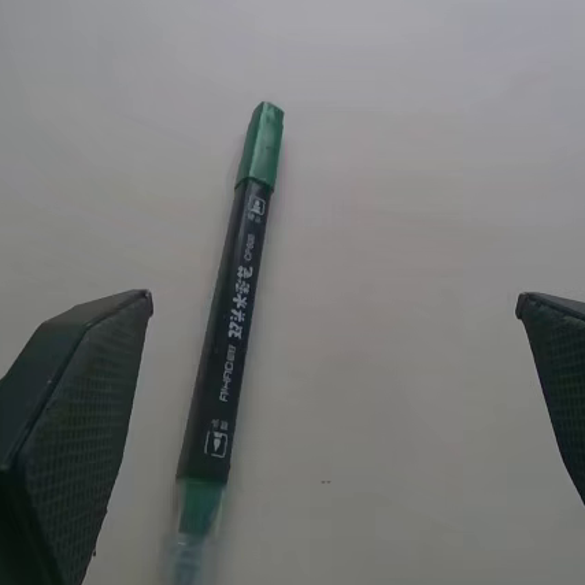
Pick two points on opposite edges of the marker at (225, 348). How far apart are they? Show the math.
True span: about 1.1 cm
Opposite edges: (202, 345), (246, 352)
Span in the image = sqrt((246 - 202)^2 + (352 - 345)^2) = 45 px
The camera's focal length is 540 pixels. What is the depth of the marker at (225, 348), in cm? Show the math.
Distance = focal length * true span / span in the image = 540 * 1.1 / 45 = 13.2 cm
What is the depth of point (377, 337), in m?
0.146
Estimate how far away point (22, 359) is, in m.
0.068
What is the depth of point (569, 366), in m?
0.085
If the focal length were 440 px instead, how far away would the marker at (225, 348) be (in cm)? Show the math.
Distance = focal length * true span / span in the image = 440 * 1.1 / 45 = 10.8 cm
